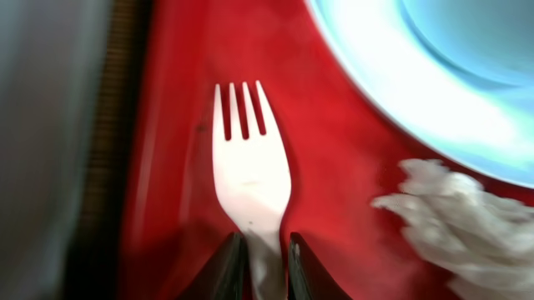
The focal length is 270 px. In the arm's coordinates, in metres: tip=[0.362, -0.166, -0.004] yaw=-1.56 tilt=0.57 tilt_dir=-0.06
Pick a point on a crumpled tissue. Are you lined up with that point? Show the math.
Crumpled tissue: at (455, 221)
Going straight down, the gripper lands at: (264, 243)
Error right in the picture: about 0.061 m
Error up in the picture: about 0.011 m
Picture right, in the arm's axes = (cos(yaw), sin(yaw)) = (cos(-1.56), sin(-1.56)) = (0.011, -1.000)
Picture up, in the arm's axes = (-sin(yaw), cos(yaw)) = (1.000, 0.011)
Move = error right * picture right + error up * picture up = 0.061 * (0.011, -1.000) + 0.011 * (1.000, 0.011) = (0.012, -0.061) m
Goal = tip + move = (0.362, -0.166) + (0.012, -0.061) = (0.374, -0.227) m
Length of the move = sqrt(0.012^2 + (-0.061)^2) = 0.062 m
Lined up (within 0.02 m)? 0.062 >= 0.02, so no
